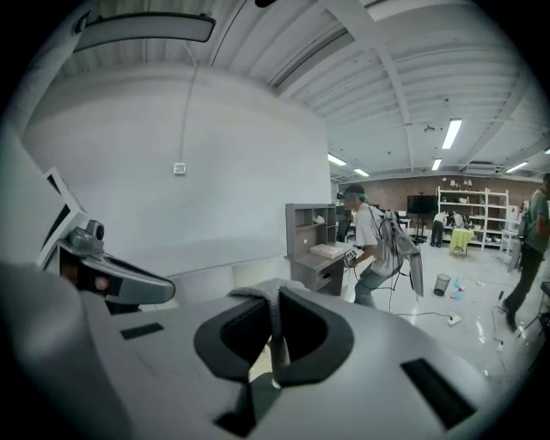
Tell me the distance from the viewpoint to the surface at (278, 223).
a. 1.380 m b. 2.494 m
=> a
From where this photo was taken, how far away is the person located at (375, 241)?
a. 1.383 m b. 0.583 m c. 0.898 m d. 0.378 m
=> c
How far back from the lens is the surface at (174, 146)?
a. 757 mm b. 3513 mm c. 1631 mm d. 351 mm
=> a
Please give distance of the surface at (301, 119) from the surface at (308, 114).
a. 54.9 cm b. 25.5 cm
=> b
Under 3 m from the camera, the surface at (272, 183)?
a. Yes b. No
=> a
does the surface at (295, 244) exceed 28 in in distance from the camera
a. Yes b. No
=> a
